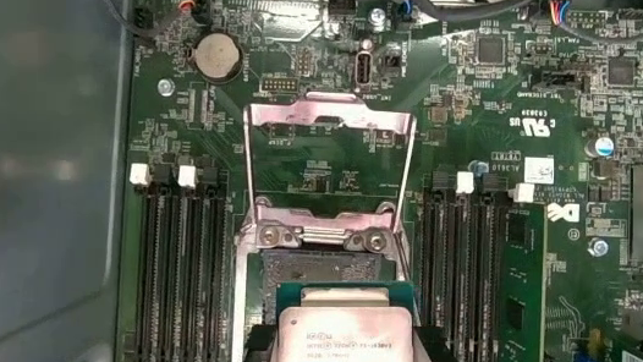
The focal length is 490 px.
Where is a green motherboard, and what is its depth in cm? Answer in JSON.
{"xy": [520, 263], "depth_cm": 19.3}
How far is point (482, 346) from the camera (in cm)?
20.8
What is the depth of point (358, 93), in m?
0.217
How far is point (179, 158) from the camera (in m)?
0.218
